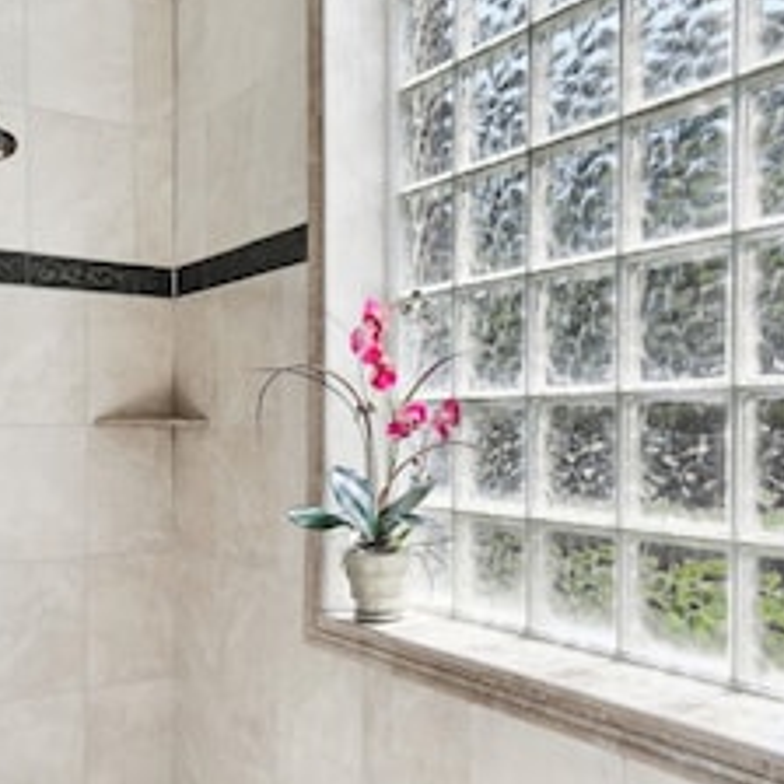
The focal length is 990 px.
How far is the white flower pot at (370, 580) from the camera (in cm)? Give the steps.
Endpoints: (374, 547), (374, 623)
True size ≈ 12.4 cm
Apparent size = 623 − 547 = 76 px
Depth = focal length × true size / apparent size = 990 × 12.4 / 76 = 161.5 cm
